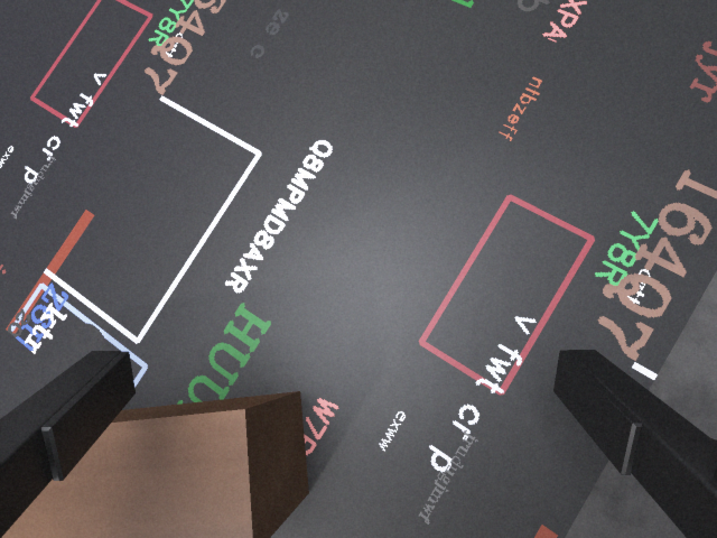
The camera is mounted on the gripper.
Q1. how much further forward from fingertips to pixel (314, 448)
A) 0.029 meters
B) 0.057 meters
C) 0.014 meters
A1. A)

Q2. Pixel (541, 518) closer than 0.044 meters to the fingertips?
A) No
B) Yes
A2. A)

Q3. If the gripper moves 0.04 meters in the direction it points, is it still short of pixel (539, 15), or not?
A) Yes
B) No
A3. A)

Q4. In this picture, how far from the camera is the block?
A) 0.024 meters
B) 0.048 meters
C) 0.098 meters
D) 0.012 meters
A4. C)

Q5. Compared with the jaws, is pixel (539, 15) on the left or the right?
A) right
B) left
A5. A)

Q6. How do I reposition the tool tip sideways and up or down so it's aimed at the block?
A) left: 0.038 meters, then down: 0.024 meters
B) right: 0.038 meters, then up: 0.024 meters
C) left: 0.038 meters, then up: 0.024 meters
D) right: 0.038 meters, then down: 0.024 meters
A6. A)

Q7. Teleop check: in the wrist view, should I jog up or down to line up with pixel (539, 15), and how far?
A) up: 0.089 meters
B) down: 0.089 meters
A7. A)

